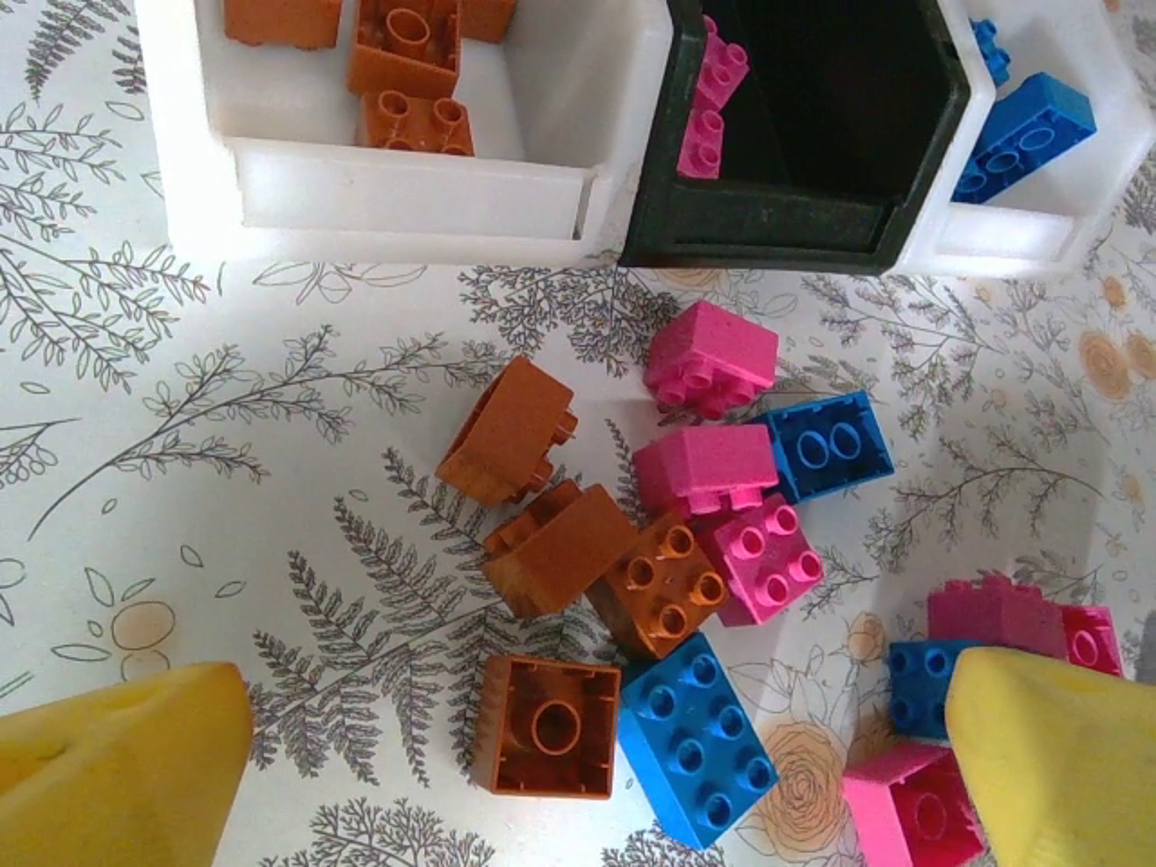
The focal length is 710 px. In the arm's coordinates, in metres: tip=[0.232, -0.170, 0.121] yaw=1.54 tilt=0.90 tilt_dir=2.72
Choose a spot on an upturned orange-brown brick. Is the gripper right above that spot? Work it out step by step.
Upturned orange-brown brick: pixel (548, 728)
Spot straight below the gripper: (421, 695)
Offset right in the picture: about 0.029 m
Offset up in the picture: about -0.008 m
Picture right, in the arm's axes = (cos(yaw), sin(yaw)) = (cos(1.54), sin(1.54)) = (0.031, 1.000)
Picture up, in the arm's axes = (-sin(yaw), cos(yaw)) = (-1.000, 0.031)
Move = offset right * picture right + offset up * picture up = 0.029 * (0.031, 1.000) + (-0.008) * (-1.000, 0.031) = (0.009, 0.029) m
New position = tip + move = (0.232, -0.170) + (0.009, 0.029) = (0.241, -0.141) m
Distance to move = sqrt(0.009^2 + 0.029^2) = 0.030 m
Lined up (within 0.02 m)? 0.030 >= 0.02, so no
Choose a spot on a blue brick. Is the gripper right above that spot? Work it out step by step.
Blue brick: pixel (701, 737)
Spot straight below the gripper: (421, 695)
Offset right in the picture: about 0.074 m
Offset up in the picture: about -0.012 m
Picture right, in the arm's axes = (cos(yaw), sin(yaw)) = (cos(1.54), sin(1.54)) = (0.031, 1.000)
Picture up, in the arm's axes = (-sin(yaw), cos(yaw)) = (-1.000, 0.031)
Move = offset right * picture right + offset up * picture up = 0.074 * (0.031, 1.000) + (-0.012) * (-1.000, 0.031) = (0.014, 0.074) m
New position = tip + move = (0.232, -0.170) + (0.014, 0.074) = (0.246, -0.096) m
Distance to move = sqrt(0.014^2 + 0.074^2) = 0.075 m
Lined up (within 0.02 m)? 0.075 >= 0.02, so no
